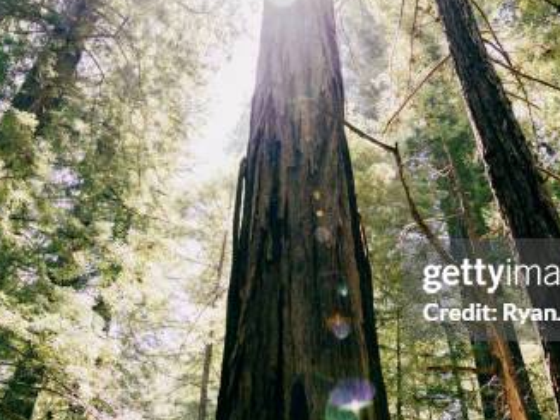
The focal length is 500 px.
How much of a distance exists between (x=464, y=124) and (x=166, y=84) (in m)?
5.97

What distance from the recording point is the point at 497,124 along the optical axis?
3.45 m

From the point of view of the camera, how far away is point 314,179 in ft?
5.06

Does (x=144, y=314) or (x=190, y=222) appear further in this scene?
(x=190, y=222)

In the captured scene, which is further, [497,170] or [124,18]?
[124,18]

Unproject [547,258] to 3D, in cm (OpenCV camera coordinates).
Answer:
(167, 29, 302)

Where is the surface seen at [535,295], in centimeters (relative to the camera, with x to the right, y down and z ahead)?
(159, 53, 304)

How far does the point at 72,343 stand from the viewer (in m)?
4.21

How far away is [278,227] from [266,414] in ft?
1.66

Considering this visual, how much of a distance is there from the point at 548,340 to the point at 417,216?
1.68m

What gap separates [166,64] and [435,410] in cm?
896

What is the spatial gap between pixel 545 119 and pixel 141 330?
957 centimetres

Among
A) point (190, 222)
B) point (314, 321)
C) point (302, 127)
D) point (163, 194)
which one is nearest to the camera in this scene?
point (314, 321)

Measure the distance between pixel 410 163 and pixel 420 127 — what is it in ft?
2.55

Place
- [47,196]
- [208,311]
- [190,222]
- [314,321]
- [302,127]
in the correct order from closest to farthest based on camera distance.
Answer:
1. [314,321]
2. [302,127]
3. [47,196]
4. [208,311]
5. [190,222]

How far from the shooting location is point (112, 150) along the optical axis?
7.34m

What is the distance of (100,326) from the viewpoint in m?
5.17

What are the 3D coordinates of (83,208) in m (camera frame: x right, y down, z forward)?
(-2.76, -0.05, 7.20)

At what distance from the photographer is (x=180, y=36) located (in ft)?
26.2

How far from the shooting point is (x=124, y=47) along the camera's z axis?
7877 mm

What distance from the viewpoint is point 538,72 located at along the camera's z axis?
16.8ft

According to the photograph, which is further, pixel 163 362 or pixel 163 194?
pixel 163 362

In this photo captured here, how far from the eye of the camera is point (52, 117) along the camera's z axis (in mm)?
6607
